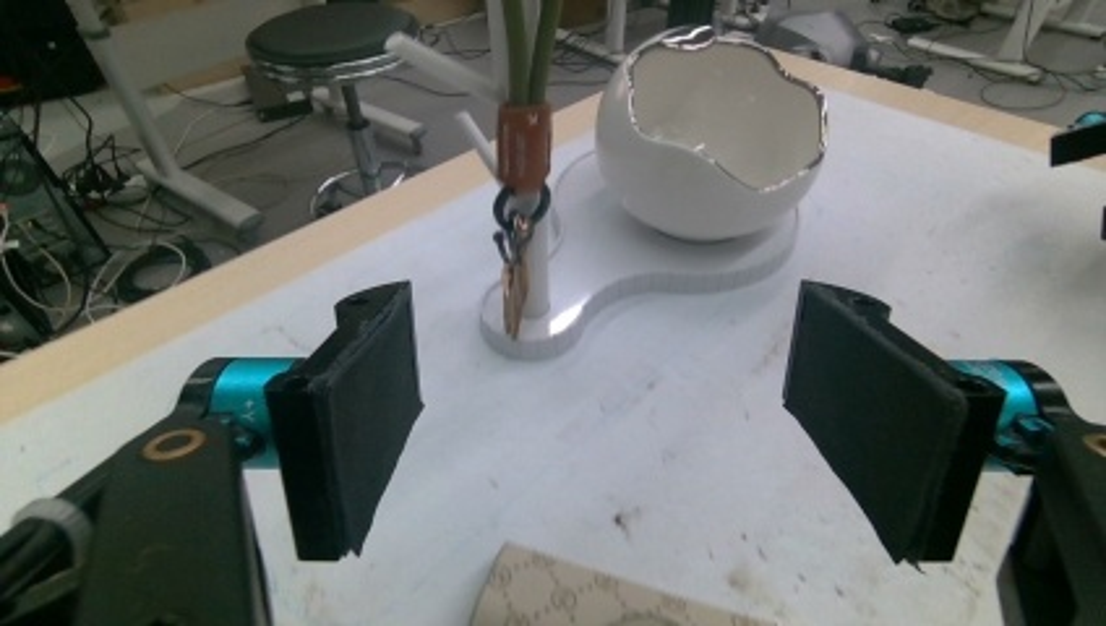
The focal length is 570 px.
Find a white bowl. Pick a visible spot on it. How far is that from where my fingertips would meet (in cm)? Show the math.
Where the fingertips would meet: pixel (601, 350), depth ~ 11.4 cm
White bowl: pixel (713, 123), depth ~ 37.6 cm
Ahead = object depth - fingertip depth = 37.6 - 11.4 = 26.2 cm
Right of the fingertips ~ 9.7 cm
Down from the fingertips ~ -13.3 cm
Straight-line distance = sqrt(ahead**2 + right**2 + down**2) = sqrt(26.2**2 + 9.7**2 + (-13.3)**2) = 30.9 cm
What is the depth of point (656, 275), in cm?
33.8
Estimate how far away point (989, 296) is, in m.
0.343
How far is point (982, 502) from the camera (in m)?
0.246
